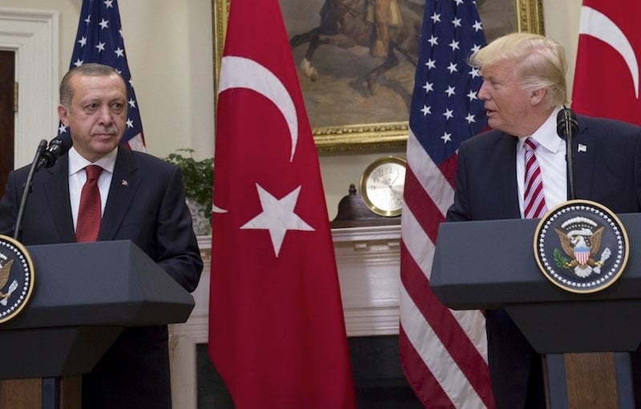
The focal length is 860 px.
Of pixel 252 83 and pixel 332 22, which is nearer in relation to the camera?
pixel 252 83

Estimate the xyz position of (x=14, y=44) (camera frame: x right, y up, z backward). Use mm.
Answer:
(-1770, 923, -4949)

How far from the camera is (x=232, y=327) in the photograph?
3.75 metres

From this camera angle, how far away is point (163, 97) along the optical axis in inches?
198

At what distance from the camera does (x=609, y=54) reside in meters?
3.80

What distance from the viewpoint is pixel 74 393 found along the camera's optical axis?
202 cm

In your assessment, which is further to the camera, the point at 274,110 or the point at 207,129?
the point at 207,129

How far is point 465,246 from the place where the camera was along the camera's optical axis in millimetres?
1827

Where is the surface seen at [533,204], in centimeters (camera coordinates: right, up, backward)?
(58, 0, -233)

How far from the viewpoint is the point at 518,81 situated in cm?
252

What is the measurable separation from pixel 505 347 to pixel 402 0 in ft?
9.70

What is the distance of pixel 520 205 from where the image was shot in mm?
2379

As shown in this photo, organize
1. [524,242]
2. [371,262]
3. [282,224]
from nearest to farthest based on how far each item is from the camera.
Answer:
[524,242] < [282,224] < [371,262]

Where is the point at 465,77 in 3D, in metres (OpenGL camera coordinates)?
(0.68, 0.60, -4.03)

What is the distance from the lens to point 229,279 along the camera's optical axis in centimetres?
377

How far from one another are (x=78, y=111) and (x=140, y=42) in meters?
2.52

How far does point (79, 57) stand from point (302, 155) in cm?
140

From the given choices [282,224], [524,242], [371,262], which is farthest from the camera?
[371,262]

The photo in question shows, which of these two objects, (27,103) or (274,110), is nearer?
(274,110)

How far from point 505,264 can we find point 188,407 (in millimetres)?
3135

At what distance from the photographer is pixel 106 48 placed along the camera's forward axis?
4.39 metres

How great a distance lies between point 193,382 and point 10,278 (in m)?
2.88

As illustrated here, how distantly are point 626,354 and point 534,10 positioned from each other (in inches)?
126
